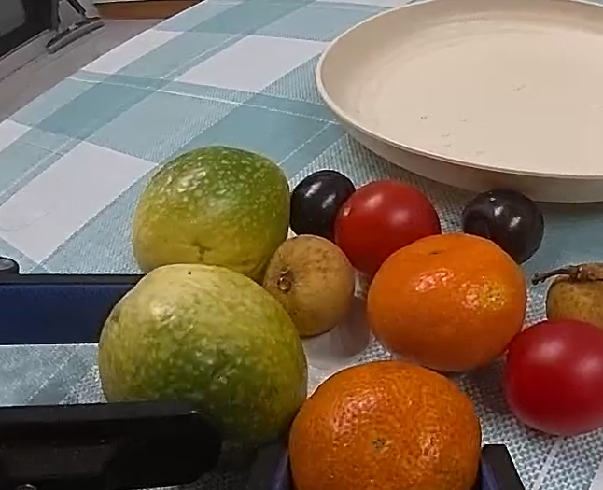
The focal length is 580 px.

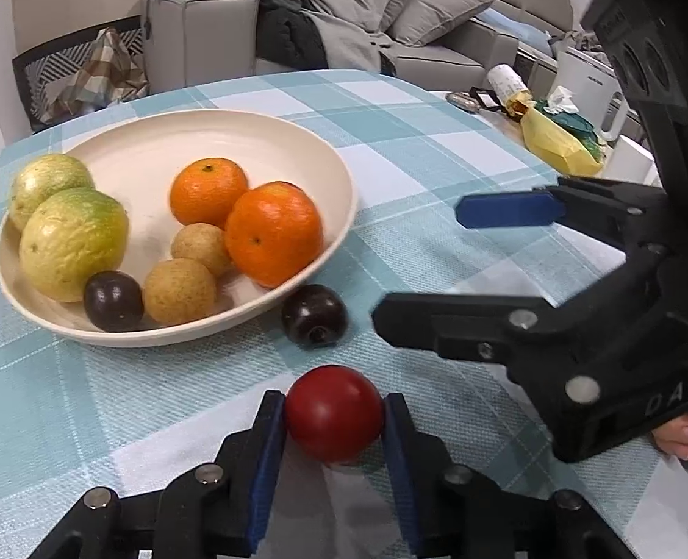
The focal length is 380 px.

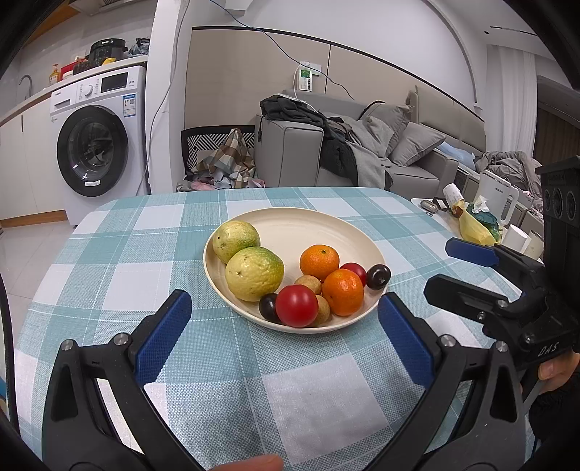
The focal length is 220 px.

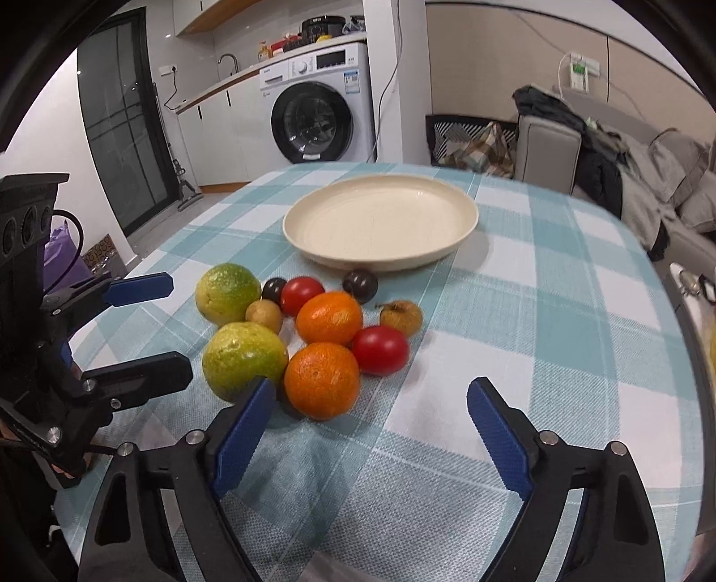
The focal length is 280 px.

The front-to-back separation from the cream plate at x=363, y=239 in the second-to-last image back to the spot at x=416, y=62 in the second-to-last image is 112.2 cm.
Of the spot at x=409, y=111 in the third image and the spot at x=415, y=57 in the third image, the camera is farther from the spot at x=415, y=57 in the third image.
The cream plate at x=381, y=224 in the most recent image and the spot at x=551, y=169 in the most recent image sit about 76.1 cm from each other.
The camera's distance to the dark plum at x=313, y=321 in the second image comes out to 13.9 cm.
